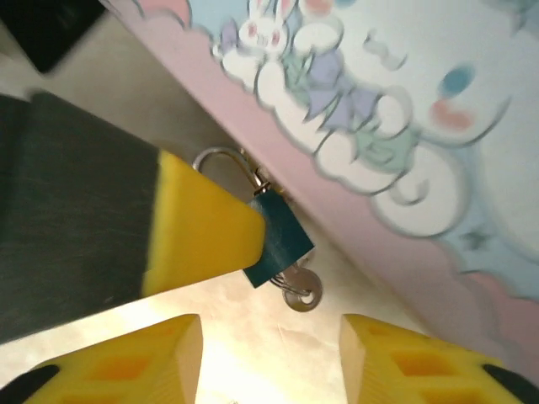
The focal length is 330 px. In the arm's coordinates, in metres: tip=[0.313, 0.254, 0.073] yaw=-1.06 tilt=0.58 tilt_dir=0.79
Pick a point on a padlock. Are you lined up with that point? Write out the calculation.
Padlock: pixel (287, 243)
Going straight down, the gripper lands at: (294, 295)
Gap right in the picture ≈ 0.002 m
Gap up in the picture ≈ 0.025 m
Picture right, in the arm's axes = (cos(yaw), sin(yaw)) = (cos(-1.06), sin(-1.06)) = (0.489, -0.872)
Picture up, in the arm's axes = (-sin(yaw), cos(yaw)) = (0.872, 0.489)
Move = gap right * picture right + gap up * picture up = 0.002 * (0.489, -0.872) + 0.025 * (0.872, 0.489) = (0.023, 0.010) m
Target = tip + move = (0.313, 0.254) + (0.023, 0.010) = (0.336, 0.264) m
Distance to move = sqrt(0.023^2 + 0.010^2) = 0.025 m
Lined up (within 0.02 m)? 0.025 >= 0.02, so no
